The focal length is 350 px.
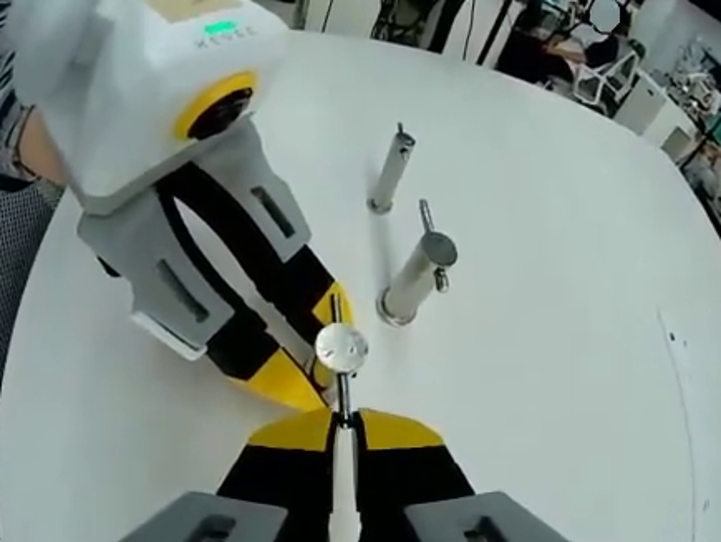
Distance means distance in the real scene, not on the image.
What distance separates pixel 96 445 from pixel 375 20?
6.838 feet

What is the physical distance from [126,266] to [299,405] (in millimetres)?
88

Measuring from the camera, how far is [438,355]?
20.4 cm

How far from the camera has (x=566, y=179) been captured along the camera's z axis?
1.176 ft

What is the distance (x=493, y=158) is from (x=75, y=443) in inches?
16.24

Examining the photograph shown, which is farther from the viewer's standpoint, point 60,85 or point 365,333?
point 365,333

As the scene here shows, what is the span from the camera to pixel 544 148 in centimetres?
38.4

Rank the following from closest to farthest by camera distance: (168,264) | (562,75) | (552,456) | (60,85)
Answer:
(60,85)
(168,264)
(552,456)
(562,75)

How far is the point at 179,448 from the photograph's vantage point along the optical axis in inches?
5.57

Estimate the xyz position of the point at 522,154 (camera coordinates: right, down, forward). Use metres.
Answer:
(0.189, -0.130, 0.357)

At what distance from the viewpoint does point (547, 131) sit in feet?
1.37

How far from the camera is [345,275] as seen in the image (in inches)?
8.59

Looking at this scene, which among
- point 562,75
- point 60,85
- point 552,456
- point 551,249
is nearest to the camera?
point 60,85

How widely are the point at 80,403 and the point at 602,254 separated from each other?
1.463 feet

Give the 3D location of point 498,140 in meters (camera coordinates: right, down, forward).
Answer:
(0.160, -0.146, 0.359)

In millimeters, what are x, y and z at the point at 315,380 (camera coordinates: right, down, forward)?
(-19, 48, 148)

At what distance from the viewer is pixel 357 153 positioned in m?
0.28

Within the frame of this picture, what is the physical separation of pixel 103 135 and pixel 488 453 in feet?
0.75

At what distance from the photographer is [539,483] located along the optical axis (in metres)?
0.17

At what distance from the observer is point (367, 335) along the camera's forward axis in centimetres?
20.0

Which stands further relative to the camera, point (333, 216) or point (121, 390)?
point (333, 216)

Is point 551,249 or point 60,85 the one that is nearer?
point 60,85

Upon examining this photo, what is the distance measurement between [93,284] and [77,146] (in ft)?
0.48
